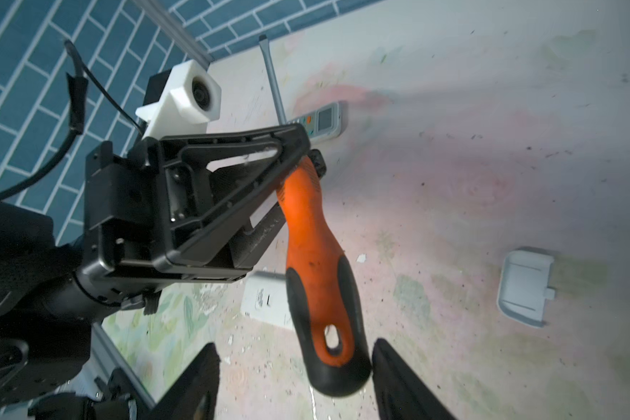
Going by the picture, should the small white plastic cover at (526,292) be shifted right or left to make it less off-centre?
left

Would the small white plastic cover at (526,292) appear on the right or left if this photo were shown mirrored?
left

